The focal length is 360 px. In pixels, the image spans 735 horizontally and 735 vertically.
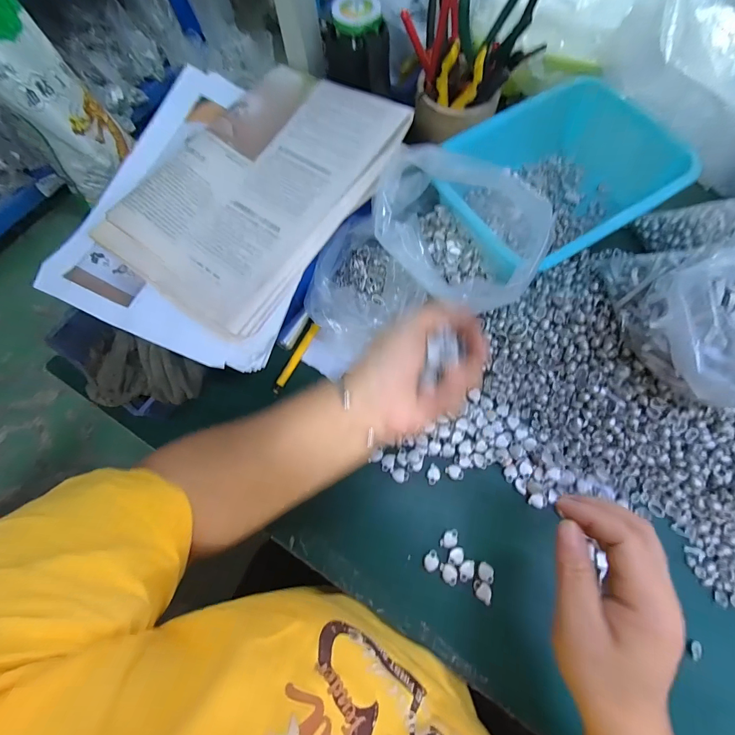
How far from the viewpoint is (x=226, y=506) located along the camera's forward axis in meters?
0.25

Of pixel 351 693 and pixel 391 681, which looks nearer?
pixel 351 693

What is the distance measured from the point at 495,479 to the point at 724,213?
376mm

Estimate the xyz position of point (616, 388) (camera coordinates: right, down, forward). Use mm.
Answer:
(236, 20, 341)

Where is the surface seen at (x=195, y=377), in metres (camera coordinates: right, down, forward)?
(-0.160, 0.010, 0.334)

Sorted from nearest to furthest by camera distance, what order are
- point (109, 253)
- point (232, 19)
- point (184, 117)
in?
point (109, 253)
point (184, 117)
point (232, 19)

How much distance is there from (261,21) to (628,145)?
1.58 metres

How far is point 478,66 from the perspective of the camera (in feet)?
1.15

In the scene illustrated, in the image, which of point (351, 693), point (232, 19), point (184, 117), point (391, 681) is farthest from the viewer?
point (232, 19)

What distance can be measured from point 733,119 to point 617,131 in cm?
10.9

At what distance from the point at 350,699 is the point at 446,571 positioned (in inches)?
6.20

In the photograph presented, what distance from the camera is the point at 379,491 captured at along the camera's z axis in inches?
13.97

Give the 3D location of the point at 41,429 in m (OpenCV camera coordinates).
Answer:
(-1.034, 0.197, 1.139)

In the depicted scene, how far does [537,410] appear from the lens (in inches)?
14.65

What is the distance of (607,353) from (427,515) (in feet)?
0.77

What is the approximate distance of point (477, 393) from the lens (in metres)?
0.38

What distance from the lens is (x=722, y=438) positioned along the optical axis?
1.059ft

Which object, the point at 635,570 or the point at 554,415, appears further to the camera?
the point at 554,415

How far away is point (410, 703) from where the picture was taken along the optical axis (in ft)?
0.71

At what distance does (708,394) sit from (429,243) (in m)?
0.28

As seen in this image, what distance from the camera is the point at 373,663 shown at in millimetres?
219

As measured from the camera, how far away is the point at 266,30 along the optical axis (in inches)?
55.22

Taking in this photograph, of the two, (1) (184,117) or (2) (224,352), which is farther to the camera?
(1) (184,117)
